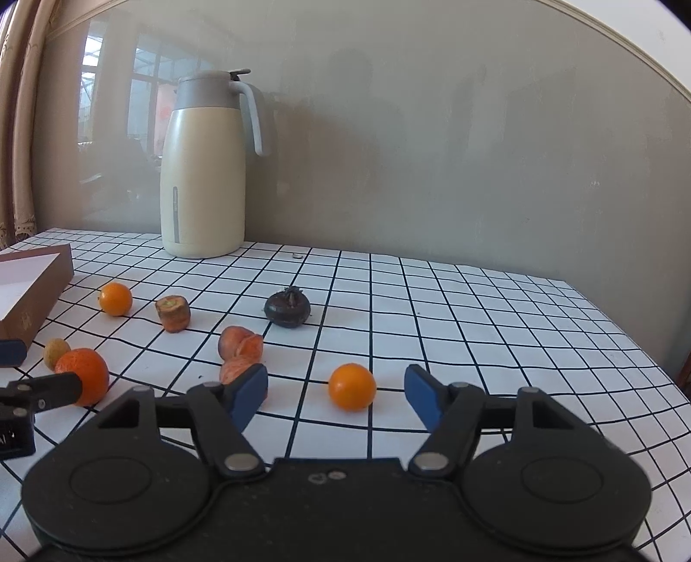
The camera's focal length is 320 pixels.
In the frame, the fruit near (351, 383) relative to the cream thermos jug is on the right.
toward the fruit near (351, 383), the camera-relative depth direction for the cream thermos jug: closer
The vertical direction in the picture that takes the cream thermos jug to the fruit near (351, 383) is down.
